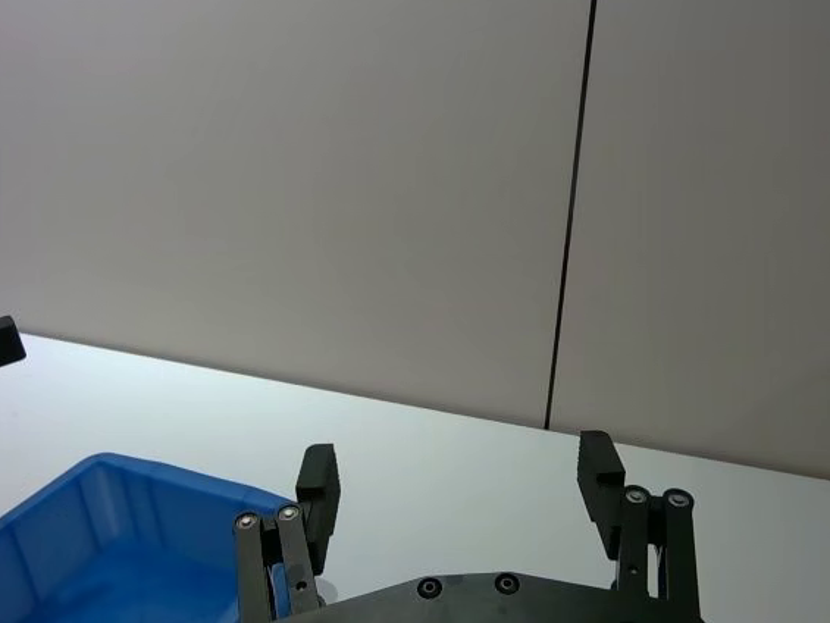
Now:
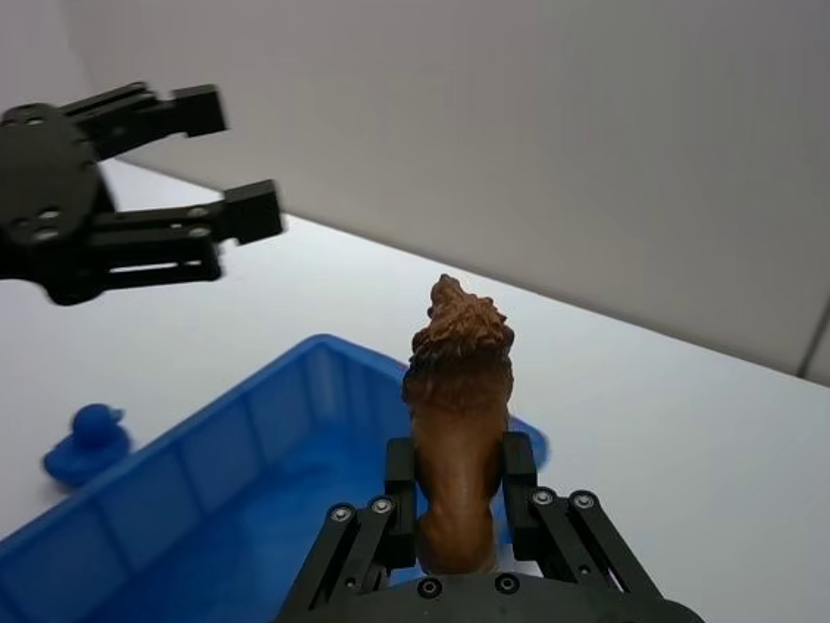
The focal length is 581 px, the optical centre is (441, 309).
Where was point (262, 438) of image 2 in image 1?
[34, 572]
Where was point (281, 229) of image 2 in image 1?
[24, 356]
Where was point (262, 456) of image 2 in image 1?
[34, 591]
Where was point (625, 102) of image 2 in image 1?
[372, 221]
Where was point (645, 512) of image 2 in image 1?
[419, 566]
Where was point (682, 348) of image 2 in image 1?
[451, 421]
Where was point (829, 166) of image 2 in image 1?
[525, 262]
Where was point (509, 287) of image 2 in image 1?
[299, 388]
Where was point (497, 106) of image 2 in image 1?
[268, 230]
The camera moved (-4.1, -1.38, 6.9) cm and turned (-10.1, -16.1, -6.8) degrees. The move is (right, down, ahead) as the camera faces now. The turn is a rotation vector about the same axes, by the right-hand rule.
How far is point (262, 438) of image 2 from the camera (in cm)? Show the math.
Same point in image 1: (34, 572)
Lens distortion: small
Corrected for the turn = (34, 572) rotated by (10.1, 16.1, 6.8) degrees = (238, 399)
Parallax in y = 399 - 438 = -39 px
Pixels from centre = 399 - 309 = 90 px
Depth = (focal length · move down - pixels from centre · move ahead) / parallax = (581 · (-1.38) - 90 · 6.9) / (-39) = (-801.78 - 621) / (-39) = -1422.78 / (-39) = 36.5 cm
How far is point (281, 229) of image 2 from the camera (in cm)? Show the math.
Same point in image 1: (24, 356)
Lens distortion: small
Corrected for the turn = (24, 356) rotated by (10.1, 16.1, 6.8) degrees = (236, 219)
Parallax in x = 236 - 281 = -45 px
Pixels from centre = 236 - 441 = -205 px
Depth = (focal length · move right - pixels from centre · move ahead) / parallax = (581 · (-4.1) - (-205) · 6.9) / (-45) = (-2382.1 - (-1414.5)) / (-45) = -967.6 / (-45) = 21.5 cm
